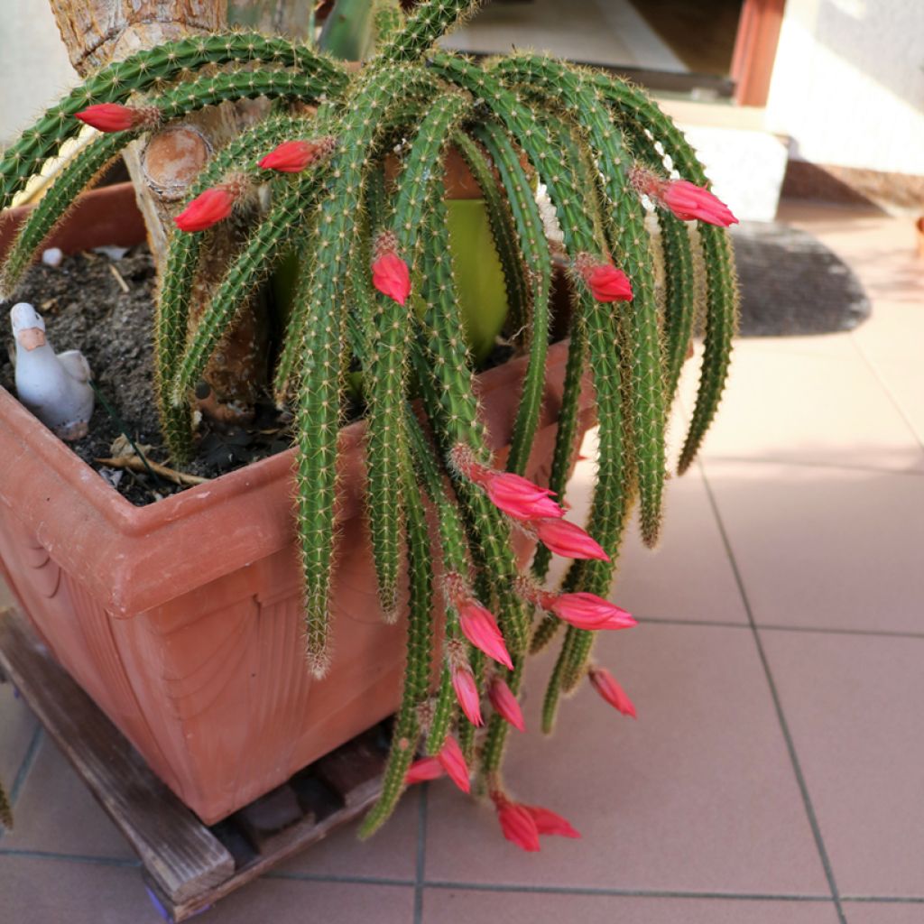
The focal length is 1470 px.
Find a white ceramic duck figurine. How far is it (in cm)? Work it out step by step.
Position in the image: (50, 377)
Edge pixels: (14, 305), (79, 438)
Span in the image = sqrt((79 - 14)^2 + (438 - 305)^2) = 148 px
Real span ≈ 10.2 cm
Depth = focal length * real span / span in the image = 1470 * 10.2 / 148 = 101.3 cm
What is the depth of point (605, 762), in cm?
121.5
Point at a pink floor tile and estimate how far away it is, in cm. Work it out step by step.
Position in the image: (648, 779)
Edge pixels: (429, 835), (783, 745)
Span in the image = sqrt((783 - 429)^2 + (835 - 745)^2) = 365 px
Real span ≈ 29.6 cm
Depth = focal length * real span / span in the image = 1470 * 29.6 / 365 = 119.2 cm
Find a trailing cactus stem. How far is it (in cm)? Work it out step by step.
Position in the image: (398, 340)
Edge pixels: (383, 606), (438, 97)
Span in the image = sqrt((438 - 383)^2 + (606 - 97)^2) = 512 px
Real span ≈ 30.2 cm
Depth = focal length * real span / span in the image = 1470 * 30.2 / 512 = 86.7 cm
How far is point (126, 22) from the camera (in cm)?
97.3
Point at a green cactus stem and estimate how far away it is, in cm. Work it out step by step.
Position in the image: (412, 665)
Edge pixels: (371, 835), (410, 468)
Span in the image = sqrt((410 - 371)^2 + (835 - 468)^2) = 369 px
Real span ≈ 24.2 cm
Depth = focal length * real span / span in the image = 1470 * 24.2 / 369 = 96.4 cm
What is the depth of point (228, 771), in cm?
101.8
